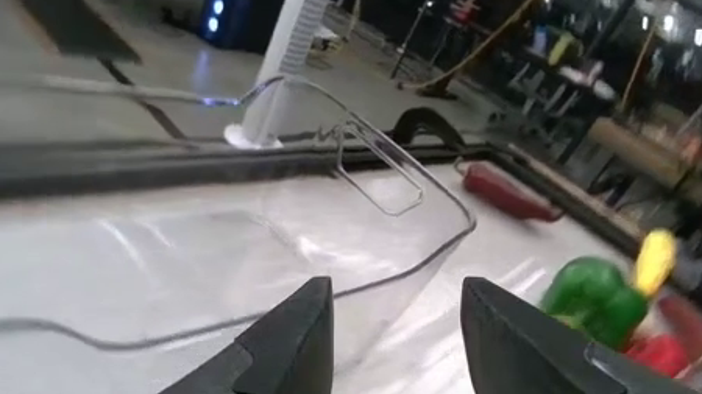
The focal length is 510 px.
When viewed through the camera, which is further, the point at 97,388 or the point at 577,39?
the point at 577,39

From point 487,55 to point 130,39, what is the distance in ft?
9.842

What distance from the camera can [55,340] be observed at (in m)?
0.232

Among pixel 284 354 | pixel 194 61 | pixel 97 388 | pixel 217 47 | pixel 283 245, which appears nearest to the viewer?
pixel 284 354

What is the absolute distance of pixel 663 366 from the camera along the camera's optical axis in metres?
0.383

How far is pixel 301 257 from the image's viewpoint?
0.370m

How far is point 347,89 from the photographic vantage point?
3.894 meters

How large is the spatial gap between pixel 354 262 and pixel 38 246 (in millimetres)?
214

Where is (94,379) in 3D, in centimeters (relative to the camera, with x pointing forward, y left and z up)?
(22.4, 11.6, -8.3)

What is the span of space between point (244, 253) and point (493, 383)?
11.00 inches

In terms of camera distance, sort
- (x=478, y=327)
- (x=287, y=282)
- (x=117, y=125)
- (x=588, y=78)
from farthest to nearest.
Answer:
(x=588, y=78)
(x=117, y=125)
(x=287, y=282)
(x=478, y=327)

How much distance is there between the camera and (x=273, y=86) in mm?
2246

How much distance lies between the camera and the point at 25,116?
188.2cm

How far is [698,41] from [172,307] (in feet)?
14.593

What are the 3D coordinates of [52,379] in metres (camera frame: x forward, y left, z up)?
(0.216, 0.131, -0.080)

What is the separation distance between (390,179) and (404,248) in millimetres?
132

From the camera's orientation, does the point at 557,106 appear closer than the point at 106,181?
No

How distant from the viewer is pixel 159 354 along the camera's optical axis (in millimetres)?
251

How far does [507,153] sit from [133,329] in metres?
0.684

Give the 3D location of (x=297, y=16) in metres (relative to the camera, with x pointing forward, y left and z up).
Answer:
(2.089, 0.220, 0.738)

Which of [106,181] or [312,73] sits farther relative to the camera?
[312,73]

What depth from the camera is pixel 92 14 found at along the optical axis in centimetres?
300.4

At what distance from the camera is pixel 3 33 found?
235.6 centimetres
